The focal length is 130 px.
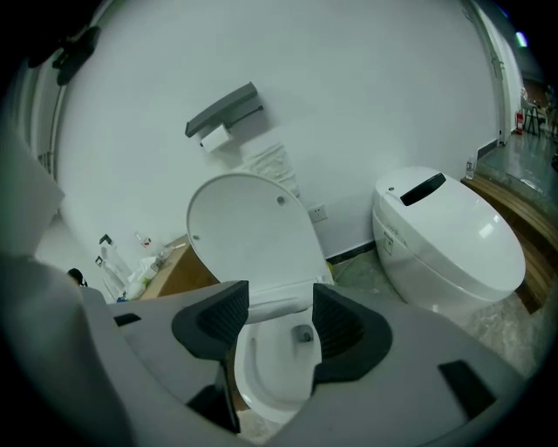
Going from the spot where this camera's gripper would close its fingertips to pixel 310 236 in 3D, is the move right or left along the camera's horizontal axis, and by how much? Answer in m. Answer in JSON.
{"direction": "right", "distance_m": 0.081}

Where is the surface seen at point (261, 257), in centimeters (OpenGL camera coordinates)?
(-5.6, -10.8, -36.7)

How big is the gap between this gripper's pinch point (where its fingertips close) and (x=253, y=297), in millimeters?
425

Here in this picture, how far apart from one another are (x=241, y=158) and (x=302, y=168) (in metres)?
0.26

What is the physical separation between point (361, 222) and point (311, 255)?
51.8 centimetres

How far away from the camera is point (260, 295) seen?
440 mm

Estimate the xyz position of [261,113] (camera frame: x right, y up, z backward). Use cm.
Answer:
(-7.5, 40.0, -42.1)

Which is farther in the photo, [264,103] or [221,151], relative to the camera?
[221,151]

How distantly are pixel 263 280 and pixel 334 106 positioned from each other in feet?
2.31

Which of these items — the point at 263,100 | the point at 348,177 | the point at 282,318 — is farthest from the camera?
the point at 348,177

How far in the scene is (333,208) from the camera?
0.64 meters

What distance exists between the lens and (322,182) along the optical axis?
22.67 inches

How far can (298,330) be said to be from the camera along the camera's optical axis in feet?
1.56

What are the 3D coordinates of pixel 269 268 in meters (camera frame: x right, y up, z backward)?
(-0.033, -0.149, -0.386)

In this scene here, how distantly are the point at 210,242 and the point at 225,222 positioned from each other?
9.3cm

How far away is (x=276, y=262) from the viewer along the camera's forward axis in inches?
14.63

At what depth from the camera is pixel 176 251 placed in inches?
22.61

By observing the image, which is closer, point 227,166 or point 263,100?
point 263,100

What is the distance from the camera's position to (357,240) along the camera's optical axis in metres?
0.77

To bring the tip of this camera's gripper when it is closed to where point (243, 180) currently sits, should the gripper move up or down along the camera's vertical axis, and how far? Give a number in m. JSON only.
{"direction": "up", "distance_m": 0.137}

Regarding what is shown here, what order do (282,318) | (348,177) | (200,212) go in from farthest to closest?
1. (348,177)
2. (282,318)
3. (200,212)

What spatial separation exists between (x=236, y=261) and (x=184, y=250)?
34.4cm

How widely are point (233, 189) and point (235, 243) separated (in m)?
0.15

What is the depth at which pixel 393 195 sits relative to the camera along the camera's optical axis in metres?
0.40

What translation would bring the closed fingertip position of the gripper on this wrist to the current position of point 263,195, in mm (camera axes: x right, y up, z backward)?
(-30, 104, -178)

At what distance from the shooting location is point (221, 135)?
39.9cm
